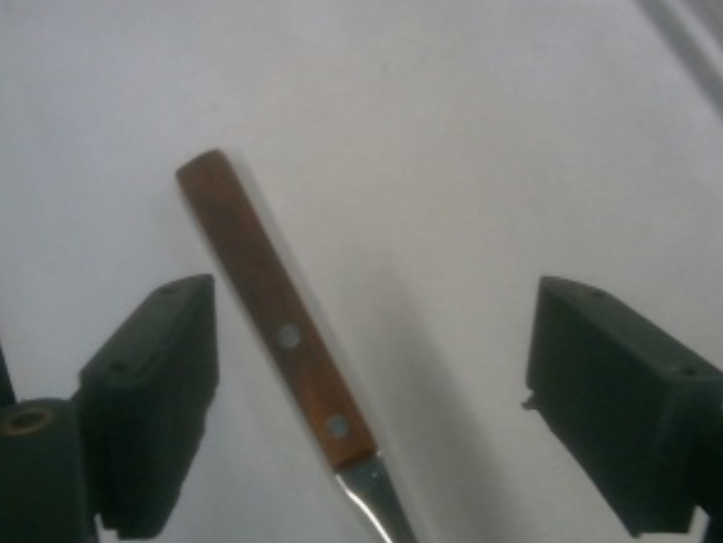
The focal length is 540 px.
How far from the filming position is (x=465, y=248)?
6.29 inches

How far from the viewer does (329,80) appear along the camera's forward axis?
0.569 feet

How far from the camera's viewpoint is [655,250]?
0.521 feet

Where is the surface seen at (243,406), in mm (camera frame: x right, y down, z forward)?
(-34, 38, 150)

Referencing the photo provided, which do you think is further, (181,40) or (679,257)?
(181,40)

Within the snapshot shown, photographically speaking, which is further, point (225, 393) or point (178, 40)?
point (178, 40)

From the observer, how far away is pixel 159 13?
18.1 cm

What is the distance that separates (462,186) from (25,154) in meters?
0.142

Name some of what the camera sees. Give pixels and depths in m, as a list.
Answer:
- fork handle (280, 322): 0.146 m

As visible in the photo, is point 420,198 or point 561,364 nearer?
point 561,364

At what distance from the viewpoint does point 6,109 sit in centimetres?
17.4

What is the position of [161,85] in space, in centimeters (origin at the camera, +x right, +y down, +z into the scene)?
(-6.7, -6.2, 17.4)

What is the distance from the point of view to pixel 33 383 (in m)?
0.152

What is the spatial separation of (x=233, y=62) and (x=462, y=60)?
2.95 inches

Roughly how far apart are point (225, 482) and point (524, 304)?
0.319ft

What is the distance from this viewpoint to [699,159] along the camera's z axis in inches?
6.49

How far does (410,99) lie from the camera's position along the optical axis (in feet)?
0.562

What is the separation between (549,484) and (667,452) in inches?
3.25
